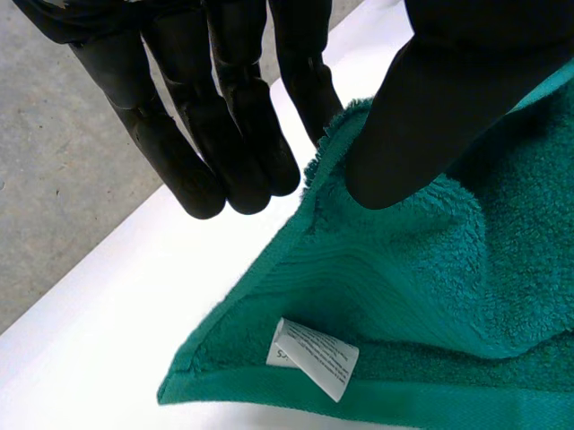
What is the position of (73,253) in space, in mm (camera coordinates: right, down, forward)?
(-346, 58, 563)

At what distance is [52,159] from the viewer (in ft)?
1.712

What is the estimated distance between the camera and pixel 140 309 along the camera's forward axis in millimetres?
361

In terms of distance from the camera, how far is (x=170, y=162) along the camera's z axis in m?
0.119

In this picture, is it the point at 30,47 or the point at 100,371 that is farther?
the point at 30,47

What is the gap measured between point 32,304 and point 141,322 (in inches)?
12.65

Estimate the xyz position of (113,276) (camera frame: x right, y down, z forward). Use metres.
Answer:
(-0.227, 0.076, 0.456)

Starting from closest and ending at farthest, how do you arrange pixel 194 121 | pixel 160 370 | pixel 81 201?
pixel 194 121
pixel 160 370
pixel 81 201

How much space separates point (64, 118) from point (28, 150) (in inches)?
2.68

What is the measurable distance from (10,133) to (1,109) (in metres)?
0.033

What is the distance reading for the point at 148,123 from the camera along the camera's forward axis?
11.7cm

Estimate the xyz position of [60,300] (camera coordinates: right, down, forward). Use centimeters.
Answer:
(-32.2, 11.7, 49.4)

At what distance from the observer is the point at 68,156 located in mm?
533

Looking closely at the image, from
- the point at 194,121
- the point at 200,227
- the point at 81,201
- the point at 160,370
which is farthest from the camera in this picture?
the point at 81,201

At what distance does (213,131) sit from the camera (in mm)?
124

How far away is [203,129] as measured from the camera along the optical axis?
124 millimetres

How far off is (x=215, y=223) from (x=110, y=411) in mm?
212

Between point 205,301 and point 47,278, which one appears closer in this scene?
point 205,301

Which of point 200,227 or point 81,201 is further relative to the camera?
point 81,201

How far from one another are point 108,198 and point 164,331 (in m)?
0.351

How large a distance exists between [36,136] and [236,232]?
14.16 inches

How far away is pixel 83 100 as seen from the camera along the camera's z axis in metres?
0.533

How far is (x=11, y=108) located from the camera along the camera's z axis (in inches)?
19.03
